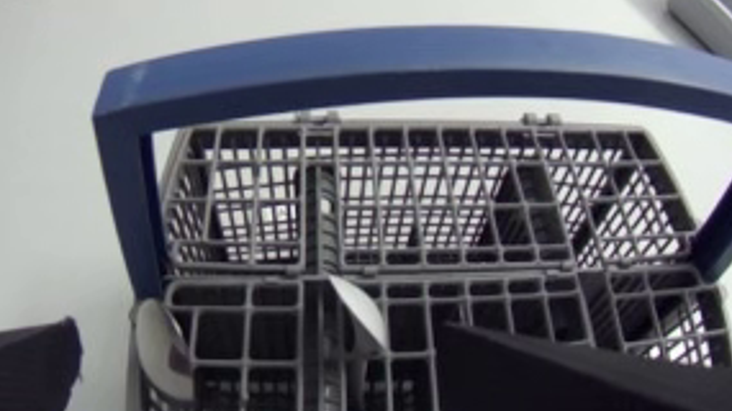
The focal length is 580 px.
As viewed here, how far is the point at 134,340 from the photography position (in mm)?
173

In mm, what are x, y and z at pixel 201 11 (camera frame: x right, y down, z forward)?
(-138, -169, 470)

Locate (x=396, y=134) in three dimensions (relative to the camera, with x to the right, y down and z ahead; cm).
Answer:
(1.3, -2.9, 24.3)

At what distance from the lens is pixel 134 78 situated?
0.123m

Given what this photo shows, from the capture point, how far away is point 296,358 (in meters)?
0.184

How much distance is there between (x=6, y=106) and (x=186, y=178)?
0.279m

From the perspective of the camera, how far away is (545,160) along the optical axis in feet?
0.798

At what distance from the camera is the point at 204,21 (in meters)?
0.461

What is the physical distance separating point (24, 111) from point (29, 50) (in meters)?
0.084

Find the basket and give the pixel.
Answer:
(489, 196)

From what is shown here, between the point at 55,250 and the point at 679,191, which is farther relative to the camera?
the point at 55,250

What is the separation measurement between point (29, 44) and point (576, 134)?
44.8cm

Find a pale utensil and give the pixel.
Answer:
[355, 304]

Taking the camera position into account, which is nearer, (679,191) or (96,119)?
(96,119)

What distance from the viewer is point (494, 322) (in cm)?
20.0

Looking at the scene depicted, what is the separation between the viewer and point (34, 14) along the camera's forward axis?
0.468 m

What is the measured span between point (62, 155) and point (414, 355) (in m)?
0.307

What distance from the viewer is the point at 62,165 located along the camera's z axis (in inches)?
14.36

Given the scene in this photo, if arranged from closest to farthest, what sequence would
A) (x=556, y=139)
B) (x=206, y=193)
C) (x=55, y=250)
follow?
1. (x=206, y=193)
2. (x=556, y=139)
3. (x=55, y=250)
